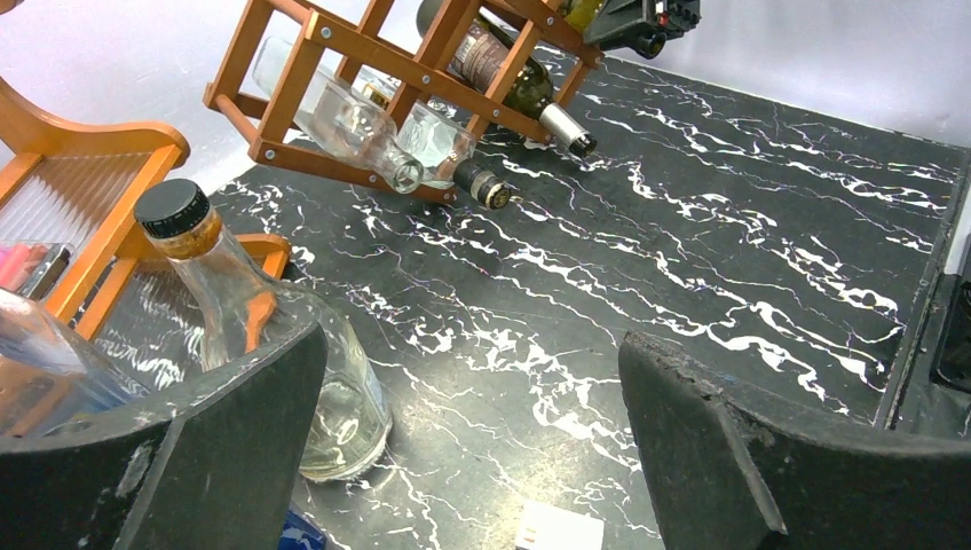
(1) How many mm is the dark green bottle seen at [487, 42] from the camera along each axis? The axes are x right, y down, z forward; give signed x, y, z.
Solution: 12, -273, 569
